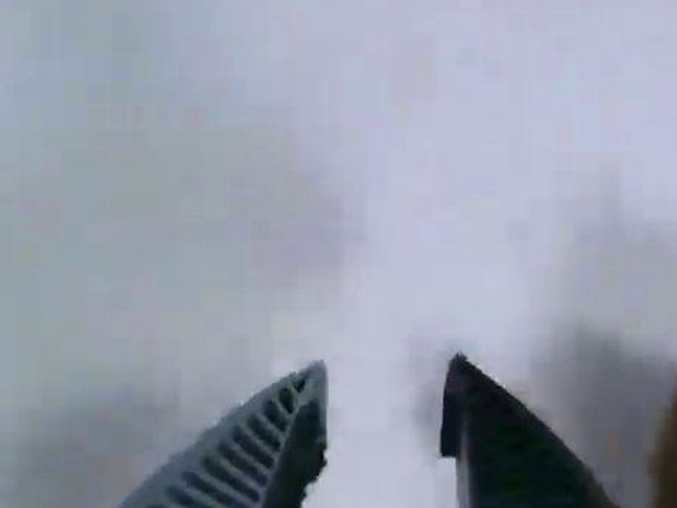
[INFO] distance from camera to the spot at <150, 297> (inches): 7.3
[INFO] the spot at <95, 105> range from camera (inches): 7.6
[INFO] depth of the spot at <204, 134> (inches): 7.5
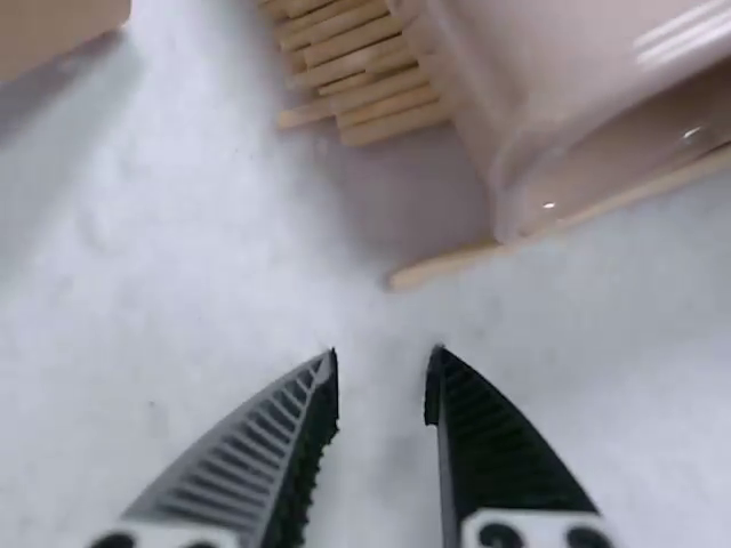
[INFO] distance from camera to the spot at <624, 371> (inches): 5.1
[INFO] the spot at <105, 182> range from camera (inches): 6.8
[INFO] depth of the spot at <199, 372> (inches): 6.2
